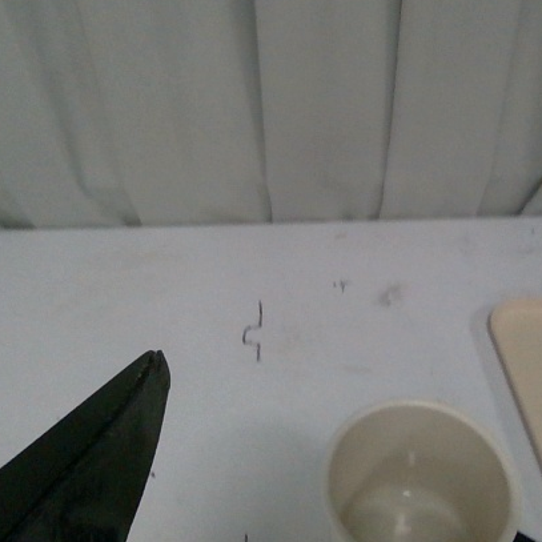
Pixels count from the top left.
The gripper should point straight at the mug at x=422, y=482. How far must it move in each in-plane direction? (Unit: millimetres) right: 51 millimeters / down: 223 millimeters
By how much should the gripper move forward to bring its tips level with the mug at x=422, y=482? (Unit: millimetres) 133 millimeters
